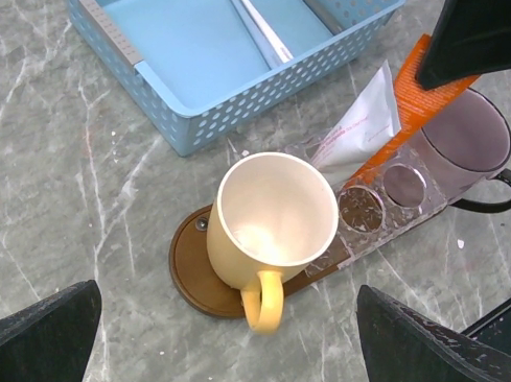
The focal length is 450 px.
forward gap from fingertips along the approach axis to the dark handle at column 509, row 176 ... 0.20 metres
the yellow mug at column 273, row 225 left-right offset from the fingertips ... right by 0.03 metres
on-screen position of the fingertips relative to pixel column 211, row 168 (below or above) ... below
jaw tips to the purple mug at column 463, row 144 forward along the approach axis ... 0.26 metres
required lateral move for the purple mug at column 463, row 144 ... right
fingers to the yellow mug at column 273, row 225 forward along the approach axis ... 0.16 metres
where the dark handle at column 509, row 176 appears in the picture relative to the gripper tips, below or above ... above
